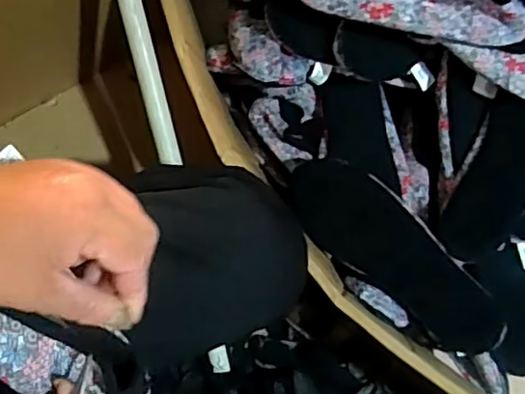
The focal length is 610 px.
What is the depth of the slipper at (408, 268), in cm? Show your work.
Edges: (296, 168), (498, 342)
True size parallel to the image plane ≈ 28.5 cm
Apparent size = √((498 − 296)² + (342 − 168)²) = 267 px
Distance = focal length × true size / apparent size = 610 × 28.5 / 267 = 65.1 cm
